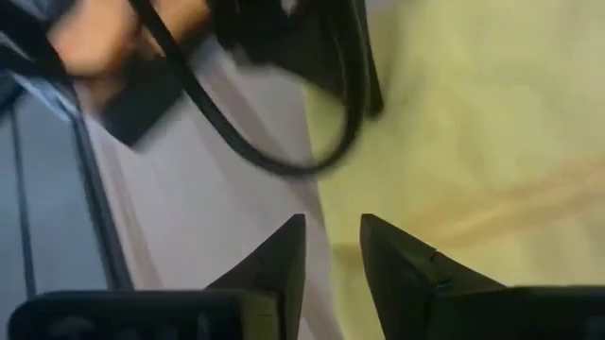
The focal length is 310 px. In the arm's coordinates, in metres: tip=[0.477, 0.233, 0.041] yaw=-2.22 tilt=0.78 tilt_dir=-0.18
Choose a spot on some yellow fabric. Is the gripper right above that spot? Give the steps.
Yellow fabric: at (475, 166)
Where the gripper would land: (368, 239)
Gap right in the image ≈ 0.054 m
Gap up in the image ≈ 0.032 m
Image right, in the arm's axes = (cos(yaw), sin(yaw)) = (cos(-2.22), sin(-2.22)) = (-0.605, -0.797)
Image up, in the arm's axes = (-sin(yaw), cos(yaw)) = (0.797, -0.605)
Move = gap right · image right + gap up · image up = 0.054 · (-0.605, -0.797) + 0.032 · (0.797, -0.605) = (-0.007, -0.062) m
Goal = tip + move = (0.477, 0.233) + (-0.007, -0.062) = (0.470, 0.171) m
Distance to move = √((-0.007)² + (-0.062)²) = 0.062 m
Lined up (within 0.02 m)? 0.062 ≥ 0.02, so no
